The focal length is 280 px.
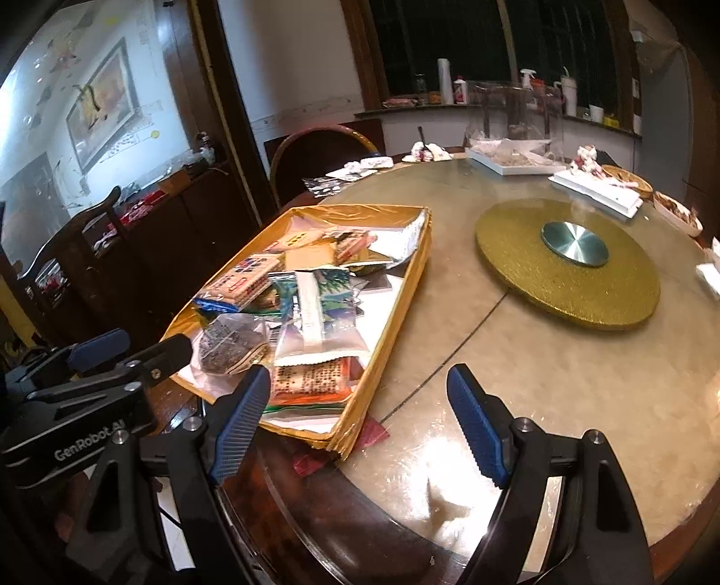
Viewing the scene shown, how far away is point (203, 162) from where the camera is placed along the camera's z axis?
1.08 meters

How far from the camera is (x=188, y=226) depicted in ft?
3.37

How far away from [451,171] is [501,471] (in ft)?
2.29

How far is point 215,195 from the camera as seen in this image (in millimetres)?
1161

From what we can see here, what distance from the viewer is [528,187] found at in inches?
19.28

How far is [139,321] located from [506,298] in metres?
1.05

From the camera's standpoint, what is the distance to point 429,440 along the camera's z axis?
0.20 meters

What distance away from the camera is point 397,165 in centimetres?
75.2

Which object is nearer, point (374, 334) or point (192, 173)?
point (374, 334)

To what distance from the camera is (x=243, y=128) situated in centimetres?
130.8

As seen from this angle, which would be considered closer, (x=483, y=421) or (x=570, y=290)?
(x=483, y=421)

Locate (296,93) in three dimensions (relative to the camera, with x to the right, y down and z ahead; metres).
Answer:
(-0.371, -1.239, 1.321)

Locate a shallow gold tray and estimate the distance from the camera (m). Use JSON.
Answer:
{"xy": [396, 310], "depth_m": 0.220}

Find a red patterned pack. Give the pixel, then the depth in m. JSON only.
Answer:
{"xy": [311, 383], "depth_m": 0.180}

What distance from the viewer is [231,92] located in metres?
1.14

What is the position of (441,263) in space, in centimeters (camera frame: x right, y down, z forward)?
(11.7, -4.7, 37.2)

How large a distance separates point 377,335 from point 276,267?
0.452 ft

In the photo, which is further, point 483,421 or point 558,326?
point 558,326

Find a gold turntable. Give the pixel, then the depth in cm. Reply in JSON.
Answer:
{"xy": [567, 261], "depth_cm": 29.3}

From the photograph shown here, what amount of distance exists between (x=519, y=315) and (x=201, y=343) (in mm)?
321
